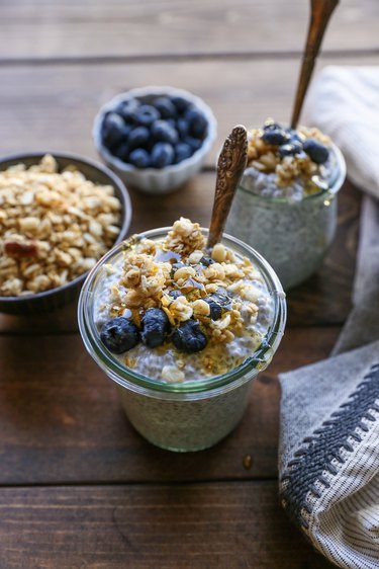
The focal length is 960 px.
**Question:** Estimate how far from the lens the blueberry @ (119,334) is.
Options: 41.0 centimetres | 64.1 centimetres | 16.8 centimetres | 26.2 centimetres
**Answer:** 41.0 centimetres

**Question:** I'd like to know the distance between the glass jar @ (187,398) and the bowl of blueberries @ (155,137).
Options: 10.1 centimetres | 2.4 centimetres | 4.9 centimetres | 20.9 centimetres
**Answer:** 20.9 centimetres

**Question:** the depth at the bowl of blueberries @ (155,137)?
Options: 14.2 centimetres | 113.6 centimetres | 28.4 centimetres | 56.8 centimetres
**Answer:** 56.8 centimetres

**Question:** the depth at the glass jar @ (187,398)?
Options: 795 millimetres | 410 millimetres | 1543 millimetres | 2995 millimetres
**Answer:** 410 millimetres

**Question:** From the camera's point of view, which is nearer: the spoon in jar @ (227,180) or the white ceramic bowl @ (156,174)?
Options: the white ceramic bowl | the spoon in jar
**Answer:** the spoon in jar

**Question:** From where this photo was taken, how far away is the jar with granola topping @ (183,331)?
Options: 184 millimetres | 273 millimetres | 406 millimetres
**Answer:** 406 millimetres

